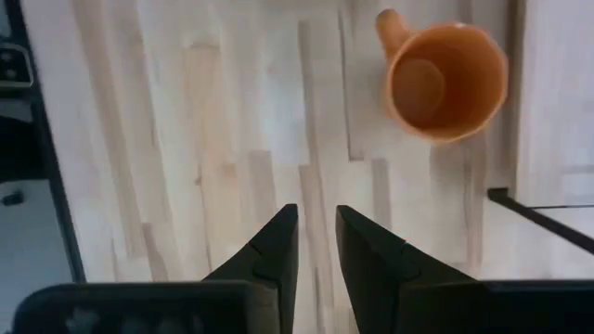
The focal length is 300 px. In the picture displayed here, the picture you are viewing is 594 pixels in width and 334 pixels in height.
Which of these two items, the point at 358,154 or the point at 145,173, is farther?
the point at 145,173

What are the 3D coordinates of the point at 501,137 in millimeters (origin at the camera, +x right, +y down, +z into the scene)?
(218, -30, 318)

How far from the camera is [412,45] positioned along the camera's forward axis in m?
0.250

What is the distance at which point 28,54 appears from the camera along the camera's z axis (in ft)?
1.144

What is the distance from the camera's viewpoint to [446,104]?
0.299 meters

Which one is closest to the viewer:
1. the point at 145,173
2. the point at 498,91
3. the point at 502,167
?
the point at 498,91

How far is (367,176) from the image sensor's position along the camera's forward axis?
341mm

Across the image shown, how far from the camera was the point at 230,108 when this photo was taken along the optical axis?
34.3cm

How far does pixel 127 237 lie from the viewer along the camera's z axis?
38.8 centimetres

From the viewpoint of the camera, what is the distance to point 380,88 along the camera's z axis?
0.322m

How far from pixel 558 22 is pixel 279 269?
0.331 m

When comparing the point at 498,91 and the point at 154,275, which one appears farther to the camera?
the point at 154,275

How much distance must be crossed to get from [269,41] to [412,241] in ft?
0.910

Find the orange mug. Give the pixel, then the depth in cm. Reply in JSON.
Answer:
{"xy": [445, 83], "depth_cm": 30.6}

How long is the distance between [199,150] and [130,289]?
338 mm

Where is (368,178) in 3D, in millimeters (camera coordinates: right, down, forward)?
(82, 14, 342)

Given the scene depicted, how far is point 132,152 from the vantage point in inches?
14.40

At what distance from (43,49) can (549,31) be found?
0.526 m
